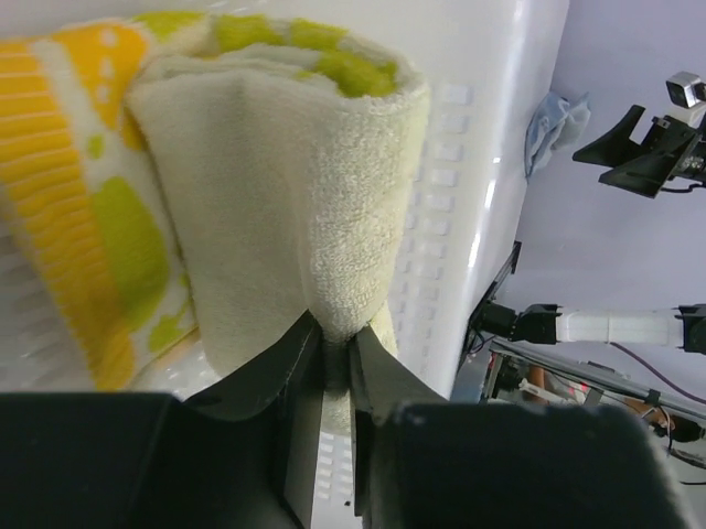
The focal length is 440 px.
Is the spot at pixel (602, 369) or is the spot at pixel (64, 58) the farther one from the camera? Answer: The spot at pixel (602, 369) sits farther back.
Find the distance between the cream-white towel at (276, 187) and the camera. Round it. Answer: Maybe 13 centimetres.
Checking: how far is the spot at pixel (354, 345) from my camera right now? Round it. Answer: 11 centimetres, roughly.
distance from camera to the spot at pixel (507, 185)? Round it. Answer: It's roughly 77 centimetres from the lens.
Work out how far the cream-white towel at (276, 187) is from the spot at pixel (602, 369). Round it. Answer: That's roughly 115 centimetres.
